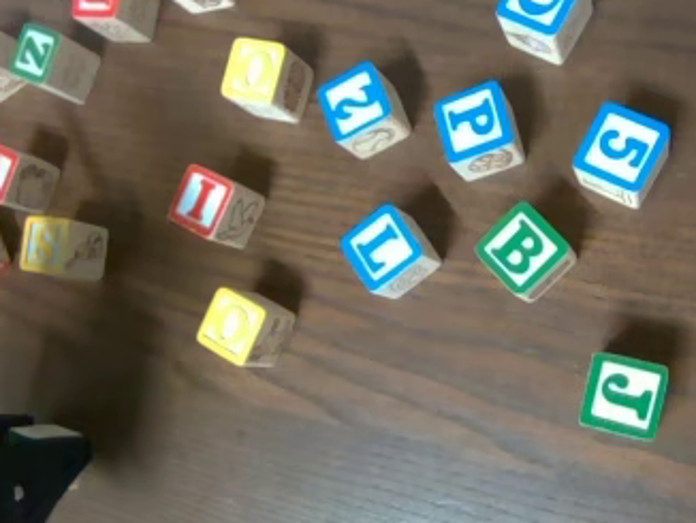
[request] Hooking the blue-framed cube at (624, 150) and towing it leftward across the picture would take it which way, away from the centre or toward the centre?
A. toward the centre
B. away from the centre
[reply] A
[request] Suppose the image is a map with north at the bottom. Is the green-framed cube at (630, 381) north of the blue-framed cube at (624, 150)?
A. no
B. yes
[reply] B
